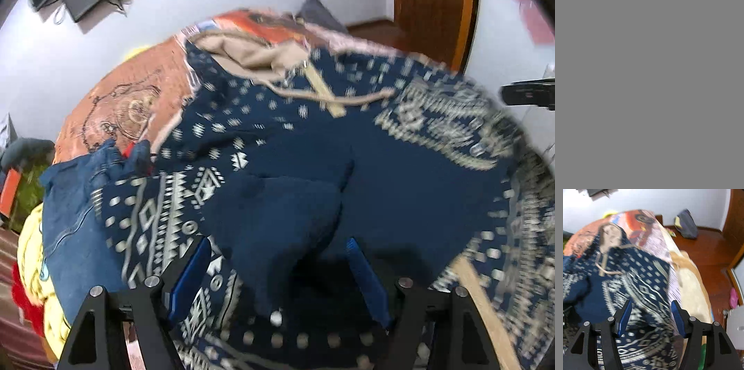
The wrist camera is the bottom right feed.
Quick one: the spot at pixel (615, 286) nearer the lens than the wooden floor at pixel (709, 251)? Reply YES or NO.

YES

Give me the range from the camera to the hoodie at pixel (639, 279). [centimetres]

around 19.7 centimetres

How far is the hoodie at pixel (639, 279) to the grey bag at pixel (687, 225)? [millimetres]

around 1246 millimetres

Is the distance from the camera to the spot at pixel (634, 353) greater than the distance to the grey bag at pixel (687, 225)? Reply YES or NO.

NO

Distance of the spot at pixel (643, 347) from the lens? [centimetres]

around 13.0 centimetres

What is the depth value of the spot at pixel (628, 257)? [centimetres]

around 24.8 centimetres

